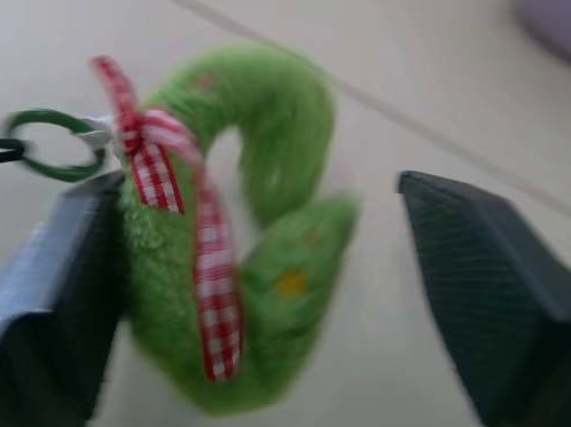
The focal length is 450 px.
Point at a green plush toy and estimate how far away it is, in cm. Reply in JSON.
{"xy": [227, 331], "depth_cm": 7.9}
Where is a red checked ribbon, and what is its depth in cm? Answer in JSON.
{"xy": [151, 132], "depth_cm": 7.7}
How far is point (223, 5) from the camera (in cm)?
20.7
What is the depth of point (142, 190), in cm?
7.7
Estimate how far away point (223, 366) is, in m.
0.08
